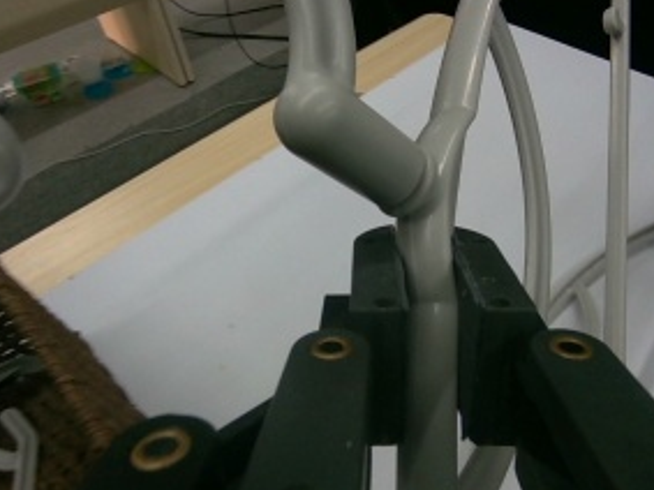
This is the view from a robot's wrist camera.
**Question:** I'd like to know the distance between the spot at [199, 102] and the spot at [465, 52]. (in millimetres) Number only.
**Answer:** 1730

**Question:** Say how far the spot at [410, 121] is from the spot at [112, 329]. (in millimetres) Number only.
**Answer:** 340

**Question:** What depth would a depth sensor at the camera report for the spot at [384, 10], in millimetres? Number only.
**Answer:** 1435

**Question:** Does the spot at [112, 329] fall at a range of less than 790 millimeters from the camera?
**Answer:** Yes

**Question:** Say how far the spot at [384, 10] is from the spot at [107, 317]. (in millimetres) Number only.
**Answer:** 1314

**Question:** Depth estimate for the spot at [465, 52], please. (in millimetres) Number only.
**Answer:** 94

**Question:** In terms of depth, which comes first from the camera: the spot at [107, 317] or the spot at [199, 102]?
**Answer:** spot at [107, 317]

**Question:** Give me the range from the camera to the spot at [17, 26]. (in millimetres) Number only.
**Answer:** 1301

